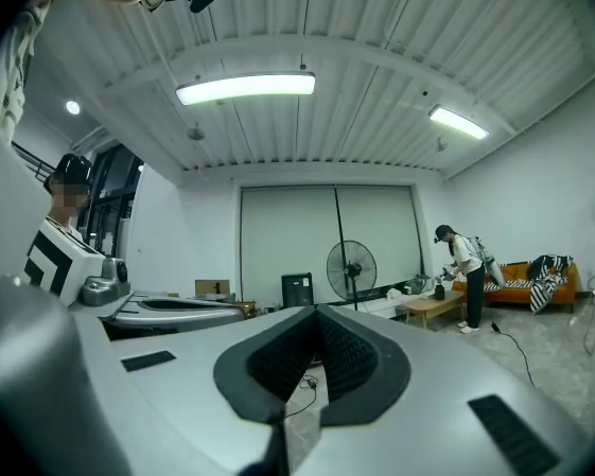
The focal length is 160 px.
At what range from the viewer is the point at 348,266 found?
1.93 m

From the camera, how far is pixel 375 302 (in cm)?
247.3

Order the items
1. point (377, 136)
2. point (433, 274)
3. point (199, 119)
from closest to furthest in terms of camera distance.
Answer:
point (199, 119) → point (377, 136) → point (433, 274)

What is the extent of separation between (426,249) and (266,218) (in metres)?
3.04

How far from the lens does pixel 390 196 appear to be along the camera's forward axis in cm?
281.5

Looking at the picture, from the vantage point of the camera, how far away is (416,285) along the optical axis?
241.3 centimetres

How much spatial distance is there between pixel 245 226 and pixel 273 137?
1.47 metres

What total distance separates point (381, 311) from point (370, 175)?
2.34 m

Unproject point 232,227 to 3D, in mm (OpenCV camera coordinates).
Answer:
(-1029, -159, 2474)

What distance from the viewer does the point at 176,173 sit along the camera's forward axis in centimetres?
229.0

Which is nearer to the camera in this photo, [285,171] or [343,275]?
[343,275]

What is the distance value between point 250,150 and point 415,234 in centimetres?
336.4

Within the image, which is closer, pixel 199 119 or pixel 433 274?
pixel 199 119

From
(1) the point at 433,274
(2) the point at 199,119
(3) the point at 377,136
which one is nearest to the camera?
(2) the point at 199,119

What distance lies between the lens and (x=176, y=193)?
98.93 inches

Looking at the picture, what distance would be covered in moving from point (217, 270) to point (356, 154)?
9.548ft

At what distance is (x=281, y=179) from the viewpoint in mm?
2540

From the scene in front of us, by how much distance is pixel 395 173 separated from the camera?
102.28 inches

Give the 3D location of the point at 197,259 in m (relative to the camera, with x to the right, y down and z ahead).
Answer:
(-1.604, 0.358, 2.395)

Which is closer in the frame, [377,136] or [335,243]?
[377,136]

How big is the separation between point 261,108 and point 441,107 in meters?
1.91

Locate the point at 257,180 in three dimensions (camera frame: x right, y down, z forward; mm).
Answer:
(-681, -943, 2539)

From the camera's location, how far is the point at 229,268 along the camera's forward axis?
2.39 m
